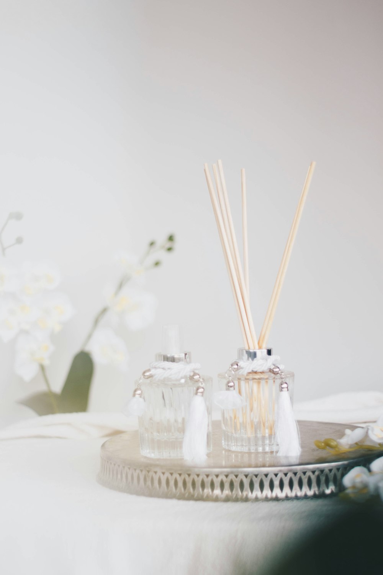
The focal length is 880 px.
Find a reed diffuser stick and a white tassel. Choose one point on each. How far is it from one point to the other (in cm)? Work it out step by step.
Reed diffuser stick: at (238, 260), depth ≈ 75.8 cm
White tassel: at (196, 429), depth ≈ 67.8 cm
Gap across the image ≈ 13.8 cm
Depth gap = 75.8 − 67.8 = 8.0 cm
Total distance = √(gap across the image² + depth gap²) = √(13.8² + 8.0²) = 16.0 cm
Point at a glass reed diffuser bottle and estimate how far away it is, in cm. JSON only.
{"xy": [170, 400], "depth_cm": 71.6}
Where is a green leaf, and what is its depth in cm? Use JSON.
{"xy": [77, 383], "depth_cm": 102.0}
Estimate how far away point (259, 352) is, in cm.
71.9
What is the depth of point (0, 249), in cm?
105.9
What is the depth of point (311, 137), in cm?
112.8
